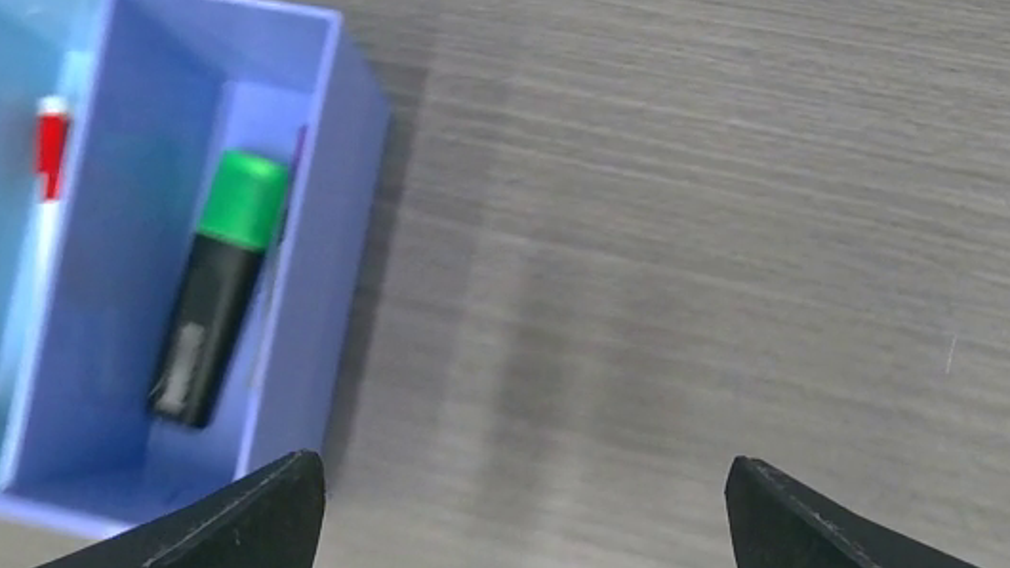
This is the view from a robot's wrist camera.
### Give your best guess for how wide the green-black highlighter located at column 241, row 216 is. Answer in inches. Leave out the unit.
1.0

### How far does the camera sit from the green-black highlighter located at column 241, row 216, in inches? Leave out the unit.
10.8

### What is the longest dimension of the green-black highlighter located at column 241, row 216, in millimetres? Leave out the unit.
103

